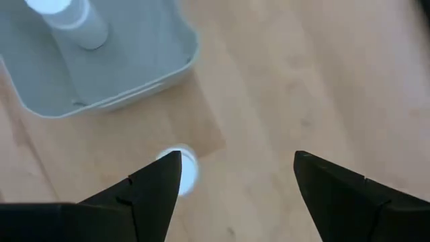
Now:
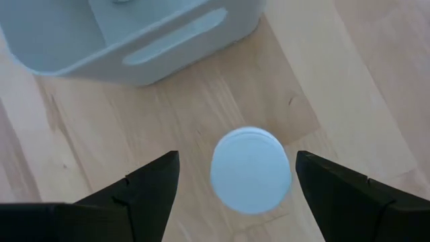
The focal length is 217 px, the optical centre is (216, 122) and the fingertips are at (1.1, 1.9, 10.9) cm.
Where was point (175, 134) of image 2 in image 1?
[126, 149]
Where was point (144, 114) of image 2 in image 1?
[101, 135]
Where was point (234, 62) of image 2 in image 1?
[170, 100]
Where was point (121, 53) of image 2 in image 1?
[99, 105]
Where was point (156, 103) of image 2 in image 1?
[111, 127]
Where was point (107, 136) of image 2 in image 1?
[70, 151]
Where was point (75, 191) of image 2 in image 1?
[39, 194]
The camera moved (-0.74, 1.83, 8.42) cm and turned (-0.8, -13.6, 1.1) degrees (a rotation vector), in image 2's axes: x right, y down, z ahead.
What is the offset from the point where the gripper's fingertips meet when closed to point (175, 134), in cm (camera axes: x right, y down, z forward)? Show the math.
Match in image 1: (126, 149)
Lens distortion: small, but the shift is too small to rely on once the turn is undone
Depth ≈ 17.1 cm
Right of the camera = (x − centre x) × depth / focal length = (175 − 216) × 17.1 / 217 = -3.2 cm
Down from the camera = (y − centre y) × depth / focal length = (134 − 122) × 17.1 / 217 = 0.9 cm
From the fingertips = (right, down, depth) − fingertips = (-3.2, 0.9, 17.1) − (1.1, 1.9, 10.9) = (-4.3, -1.0, 6.2) cm
Between the fingers? no
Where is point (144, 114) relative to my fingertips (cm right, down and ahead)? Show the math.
Match in image 1: (101, 135)
Lens distortion: small
Corrected for the turn = (101, 135) rotated by (0.8, 13.6, -1.1) degrees = (161, 132)
Parallax in y = 132 − 114 = 18 px
Pixels from centre = 132 − 122 = 10 px
Depth = (focal length × move down − pixels from centre × move ahead) / parallax = (217 × 1.83 − 10 × 8.42) / 18 = (397.11 − 84.2) / 18 = 312.91 / 18 = 17.4 cm
Right of the camera = (x − centre x) × depth / focal length = (144 − 216) × 17.4 / 217 = -5.8 cm
Down from the camera = (y − centre y) × depth / focal length = (114 − 122) × 17.4 / 217 = -0.6 cm
From the fingertips = (right, down, depth) − fingertips = (-5.8, -0.6, 17.4) − (1.1, 1.9, 10.9) = (-6.9, -2.5, 6.5) cm
Between the fingers? no
